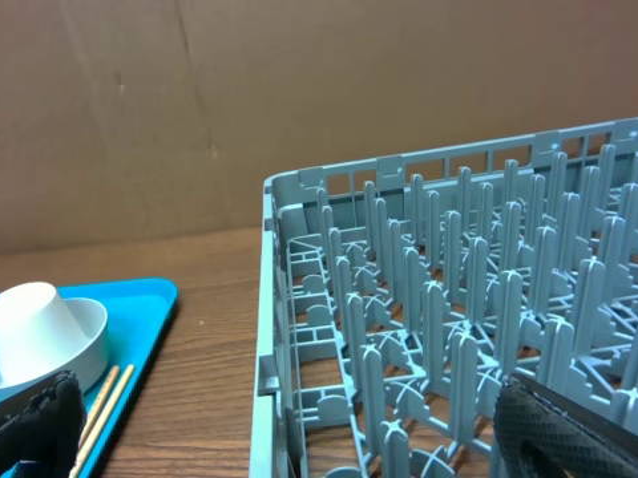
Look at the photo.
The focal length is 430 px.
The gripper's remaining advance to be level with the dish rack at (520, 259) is 0.301 m.
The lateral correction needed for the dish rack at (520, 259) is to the right.
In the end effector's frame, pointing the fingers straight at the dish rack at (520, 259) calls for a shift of 0.224 m to the right and 0.122 m down.
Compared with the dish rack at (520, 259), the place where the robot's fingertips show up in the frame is lower.
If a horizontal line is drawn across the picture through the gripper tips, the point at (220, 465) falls below it.
